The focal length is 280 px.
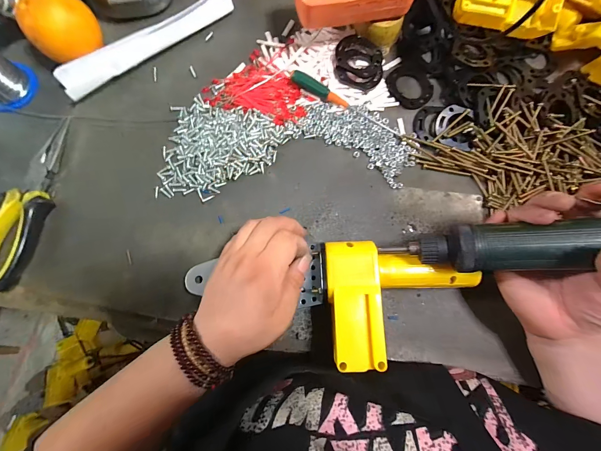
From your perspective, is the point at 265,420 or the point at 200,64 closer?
the point at 265,420

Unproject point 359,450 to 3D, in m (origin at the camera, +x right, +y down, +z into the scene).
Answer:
(0.044, 0.166, 0.203)

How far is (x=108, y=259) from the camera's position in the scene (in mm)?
293

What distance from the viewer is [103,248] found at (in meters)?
0.296

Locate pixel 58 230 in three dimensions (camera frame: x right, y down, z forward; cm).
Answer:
(-26.5, 0.6, 30.1)

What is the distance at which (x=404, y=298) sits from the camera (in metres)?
0.294

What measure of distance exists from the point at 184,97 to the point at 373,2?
0.779 feet

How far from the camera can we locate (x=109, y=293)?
0.282 meters

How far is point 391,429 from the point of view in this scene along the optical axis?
0.675 feet

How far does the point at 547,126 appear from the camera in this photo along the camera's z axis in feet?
1.052

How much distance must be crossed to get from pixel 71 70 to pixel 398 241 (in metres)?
0.419

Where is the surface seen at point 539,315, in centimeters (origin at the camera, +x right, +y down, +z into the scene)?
(20.9, 7.9, 24.1)

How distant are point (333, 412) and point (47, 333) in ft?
4.024

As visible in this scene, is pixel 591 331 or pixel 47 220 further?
pixel 47 220

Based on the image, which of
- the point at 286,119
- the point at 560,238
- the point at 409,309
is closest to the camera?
the point at 560,238

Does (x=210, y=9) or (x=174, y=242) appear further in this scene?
(x=210, y=9)

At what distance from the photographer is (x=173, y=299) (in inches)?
11.32

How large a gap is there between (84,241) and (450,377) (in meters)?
0.390

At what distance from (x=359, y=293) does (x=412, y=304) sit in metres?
0.086

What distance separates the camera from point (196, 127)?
0.321 metres

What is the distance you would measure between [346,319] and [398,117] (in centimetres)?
24.9

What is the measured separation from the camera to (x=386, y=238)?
304 millimetres

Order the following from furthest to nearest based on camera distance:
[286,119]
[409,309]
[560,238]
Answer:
[286,119]
[409,309]
[560,238]
